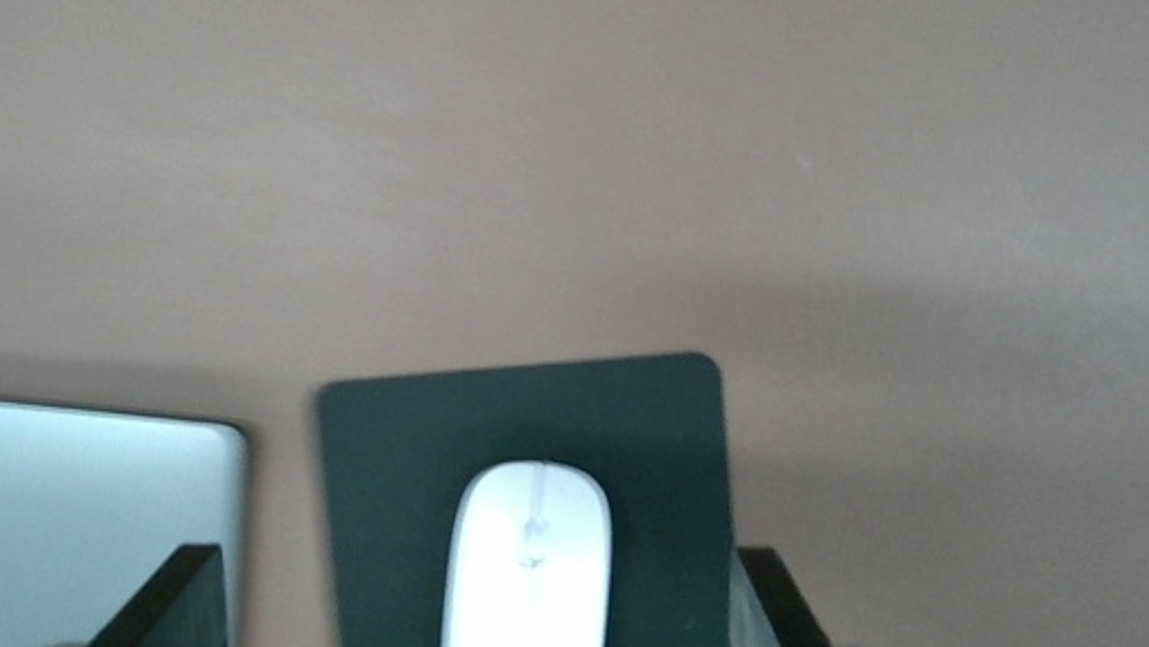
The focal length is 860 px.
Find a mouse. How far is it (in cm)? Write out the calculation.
Position in the image: (525, 608)
Edges: (443, 600), (607, 614)
Span in the image = √((607 − 443)² + (614 − 600)²) = 165 px
Real span ≈ 6.0 cm
Depth = focal length × real span / span in the image = 860 × 6.0 / 165 = 31.3 cm
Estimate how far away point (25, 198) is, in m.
0.34
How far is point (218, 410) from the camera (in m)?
0.34
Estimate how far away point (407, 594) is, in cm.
33.5
